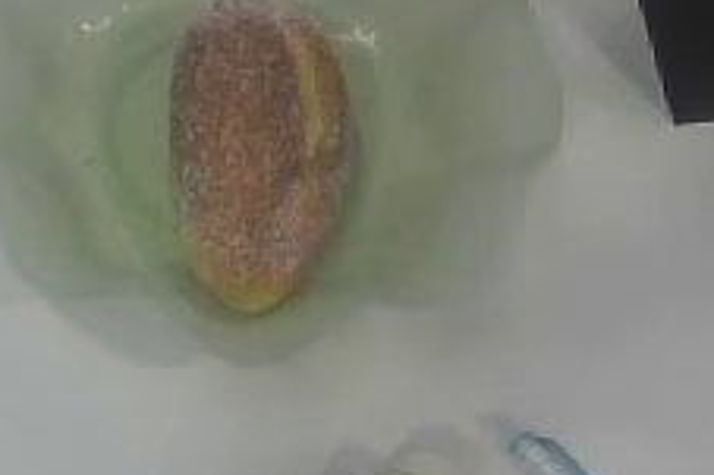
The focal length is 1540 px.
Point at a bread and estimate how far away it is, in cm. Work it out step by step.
Pixel: (256, 83)
Edges: (174, 154), (347, 154)
Span in pixels = 347 - 174 = 173 px
Real span ~ 5.8 cm
Depth = focal length * real span / span in pixels = 1540 * 5.8 / 173 = 51.6 cm
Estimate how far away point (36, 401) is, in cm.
52.8
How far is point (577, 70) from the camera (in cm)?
60.5
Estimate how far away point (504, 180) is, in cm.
53.4
